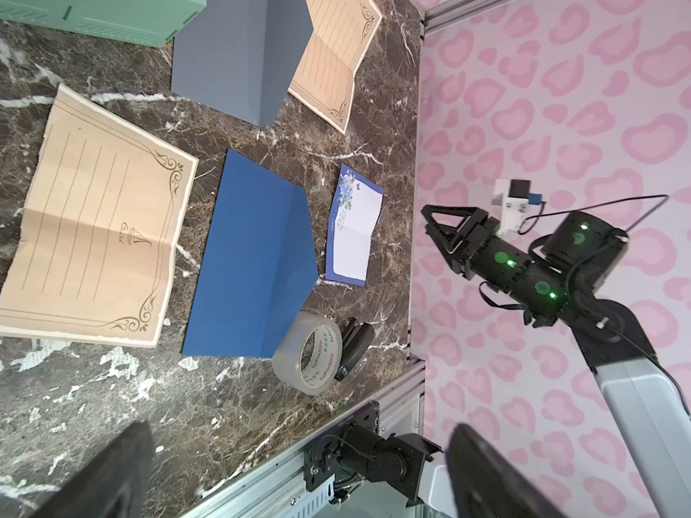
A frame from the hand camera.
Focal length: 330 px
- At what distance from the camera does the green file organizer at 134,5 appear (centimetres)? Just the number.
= 24.4
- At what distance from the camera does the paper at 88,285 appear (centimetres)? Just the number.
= 27.9
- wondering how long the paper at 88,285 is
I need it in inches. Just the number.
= 7.2
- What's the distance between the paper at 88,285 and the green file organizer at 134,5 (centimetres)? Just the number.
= 20.7
